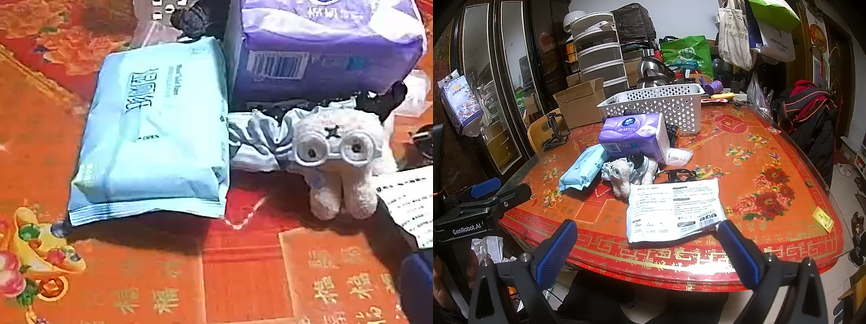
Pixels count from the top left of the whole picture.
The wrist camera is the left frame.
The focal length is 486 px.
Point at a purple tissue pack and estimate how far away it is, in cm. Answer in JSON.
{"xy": [326, 32], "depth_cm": 27.8}
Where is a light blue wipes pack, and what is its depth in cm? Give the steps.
Pixel: (153, 138)
Edge pixels: (83, 135), (227, 127)
Size in the image = √((227 − 83)² + (135 − 127)²) = 144 px
Real size ≈ 8.6 cm
Depth = focal length × real size / size in the image = 486 × 8.6 / 144 = 29.0 cm
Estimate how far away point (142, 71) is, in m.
0.323
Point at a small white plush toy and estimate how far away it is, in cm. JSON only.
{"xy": [346, 162], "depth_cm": 25.3}
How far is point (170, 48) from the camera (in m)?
0.339
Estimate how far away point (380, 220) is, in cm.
28.2
